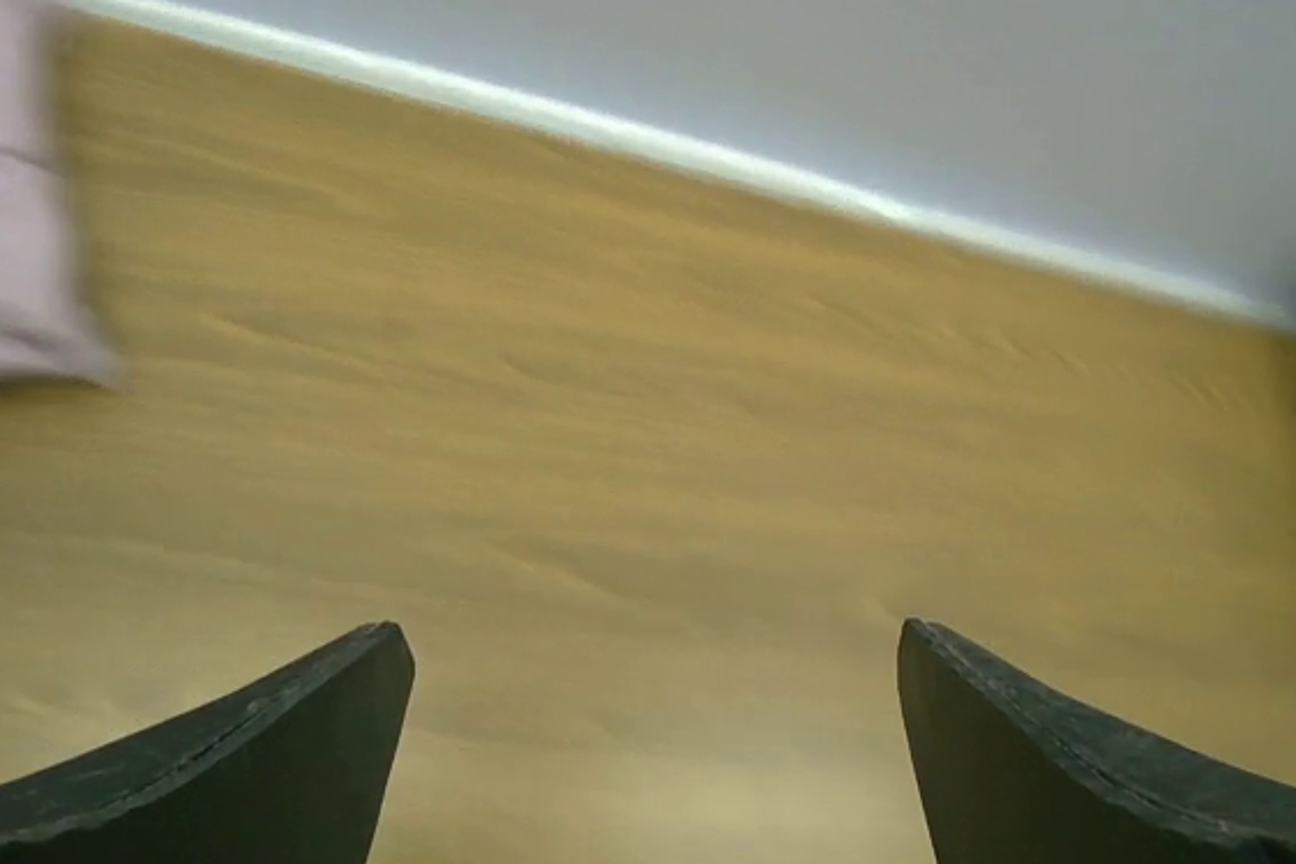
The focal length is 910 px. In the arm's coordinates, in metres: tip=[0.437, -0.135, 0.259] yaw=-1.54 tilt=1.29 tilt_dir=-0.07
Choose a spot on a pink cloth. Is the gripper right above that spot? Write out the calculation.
Pink cloth: pixel (17, 323)
Going straight down, the gripper lands at: (485, 800)
Gap right in the image ≈ -0.196 m
Gap up in the image ≈ 0.170 m
Image right, in the arm's axes = (cos(yaw), sin(yaw)) = (cos(-1.54), sin(-1.54)) = (0.031, -1.000)
Image up, in the arm's axes = (-sin(yaw), cos(yaw)) = (1.000, 0.031)
Move = gap right × image right + gap up × image up = -0.196 × (0.031, -1.000) + 0.170 × (1.000, 0.031) = (0.164, 0.201) m
Target = tip + move = (0.437, -0.135) + (0.164, 0.201) = (0.601, 0.066) m
Length of the move = √(0.164² + 0.201²) = 0.259 m
Lined up (within 0.02 m)? 0.259 ≥ 0.02, so no
